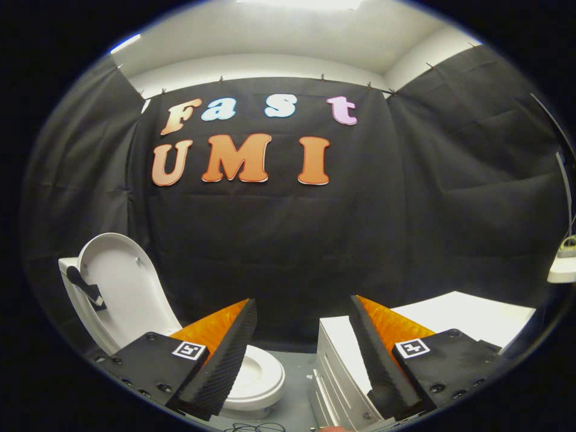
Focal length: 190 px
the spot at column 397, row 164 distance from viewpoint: 1121 millimeters
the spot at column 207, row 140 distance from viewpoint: 1209 millimeters
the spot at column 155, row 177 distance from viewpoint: 1240 millimeters
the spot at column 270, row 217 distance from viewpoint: 1159 millimeters
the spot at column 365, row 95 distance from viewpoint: 1176 millimeters
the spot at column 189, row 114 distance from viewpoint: 1224 millimeters
